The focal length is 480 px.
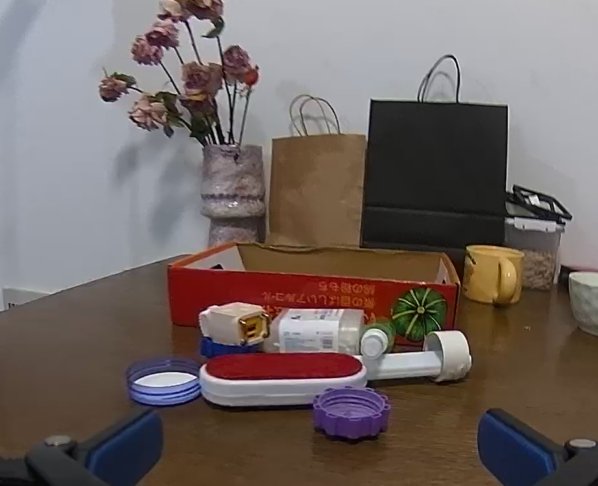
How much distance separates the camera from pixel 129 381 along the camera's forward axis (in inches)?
14.49

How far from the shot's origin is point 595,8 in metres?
0.762

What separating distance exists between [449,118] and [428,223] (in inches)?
7.45

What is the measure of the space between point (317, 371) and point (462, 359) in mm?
128

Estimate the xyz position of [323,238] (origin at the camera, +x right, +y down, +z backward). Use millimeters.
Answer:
(46, -8, -921)

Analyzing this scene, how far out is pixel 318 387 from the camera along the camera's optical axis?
13.67 inches

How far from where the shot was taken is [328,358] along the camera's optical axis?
1.251ft

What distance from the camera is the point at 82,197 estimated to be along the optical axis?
1.224 meters

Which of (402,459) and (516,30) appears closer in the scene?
(402,459)

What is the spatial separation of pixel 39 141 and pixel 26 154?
0.227ft

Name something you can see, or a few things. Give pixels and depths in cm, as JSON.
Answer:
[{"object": "beige charger", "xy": [236, 321], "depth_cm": 41.9}, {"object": "white scoop", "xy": [445, 357], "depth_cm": 38.4}, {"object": "open red cardboard box", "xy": [307, 291], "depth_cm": 51.0}, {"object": "brown paper bag", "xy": [318, 189], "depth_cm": 92.9}, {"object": "purple ridged cap", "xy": [351, 413], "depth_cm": 30.8}, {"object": "yellow mug", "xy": [495, 273], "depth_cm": 66.6}]

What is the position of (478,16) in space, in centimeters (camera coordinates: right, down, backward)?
(34.8, -46.4, -85.0)

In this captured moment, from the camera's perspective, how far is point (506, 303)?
64.5cm

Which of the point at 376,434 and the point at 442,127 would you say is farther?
the point at 442,127

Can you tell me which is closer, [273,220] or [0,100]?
[273,220]

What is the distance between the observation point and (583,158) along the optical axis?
815mm

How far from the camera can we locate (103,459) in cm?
8.9

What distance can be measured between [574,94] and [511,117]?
0.469ft
